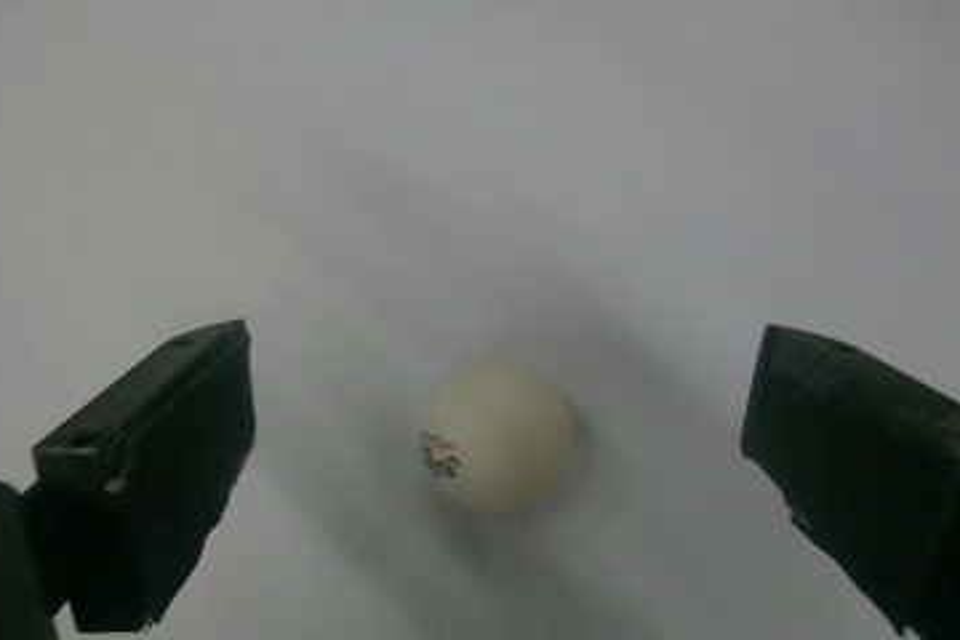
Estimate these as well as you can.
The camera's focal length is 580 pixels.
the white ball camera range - 14.0 cm.
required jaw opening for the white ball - 3.5 cm.
